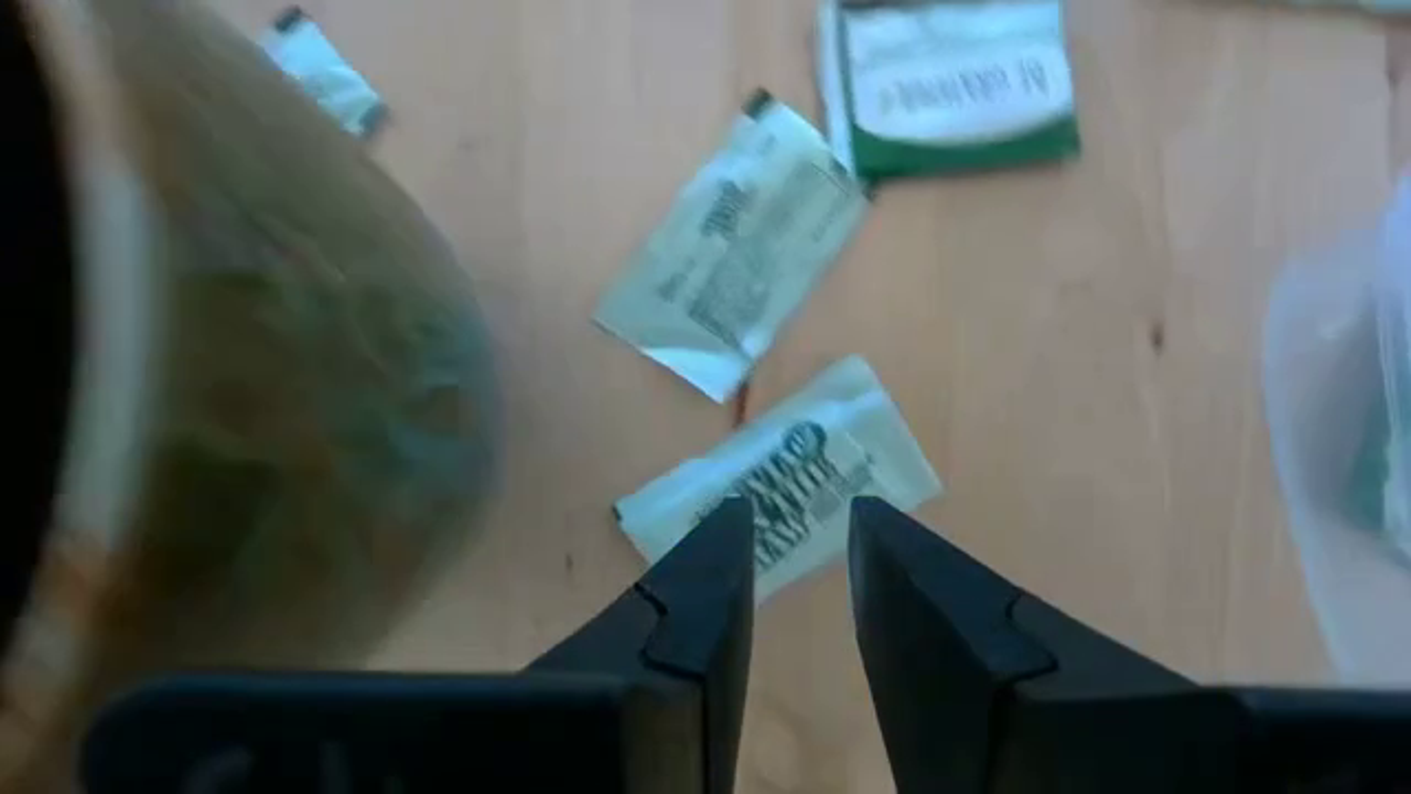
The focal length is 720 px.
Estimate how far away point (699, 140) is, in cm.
15.7
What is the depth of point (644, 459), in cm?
15.1
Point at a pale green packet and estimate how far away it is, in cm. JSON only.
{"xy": [777, 479], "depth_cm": 14.8}
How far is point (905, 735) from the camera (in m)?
0.08
